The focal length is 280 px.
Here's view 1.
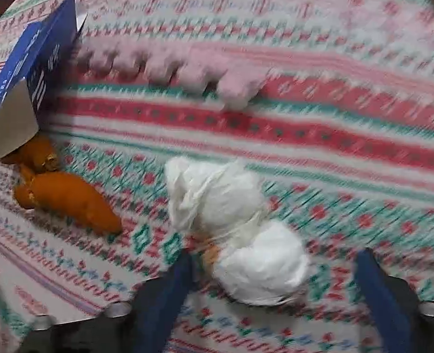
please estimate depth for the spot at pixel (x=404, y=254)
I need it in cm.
10.5 cm
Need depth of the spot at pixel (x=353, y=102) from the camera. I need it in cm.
13.2 cm
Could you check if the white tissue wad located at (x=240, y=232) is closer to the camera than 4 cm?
No
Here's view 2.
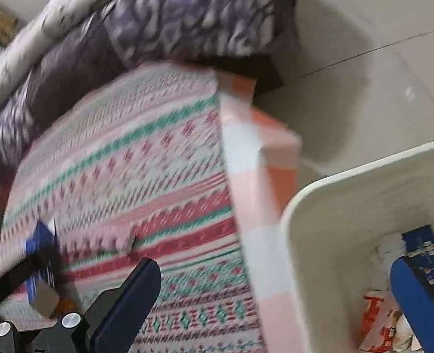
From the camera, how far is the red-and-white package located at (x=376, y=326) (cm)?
30.3 cm
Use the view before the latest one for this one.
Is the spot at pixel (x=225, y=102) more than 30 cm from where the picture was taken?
No
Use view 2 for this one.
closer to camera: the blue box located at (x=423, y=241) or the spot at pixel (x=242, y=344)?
The spot at pixel (x=242, y=344)
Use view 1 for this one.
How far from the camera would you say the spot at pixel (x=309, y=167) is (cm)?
12.8 cm
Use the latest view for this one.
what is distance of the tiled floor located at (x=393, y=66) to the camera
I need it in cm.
49.2 cm
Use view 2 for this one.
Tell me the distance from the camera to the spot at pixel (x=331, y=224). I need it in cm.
24.6 cm
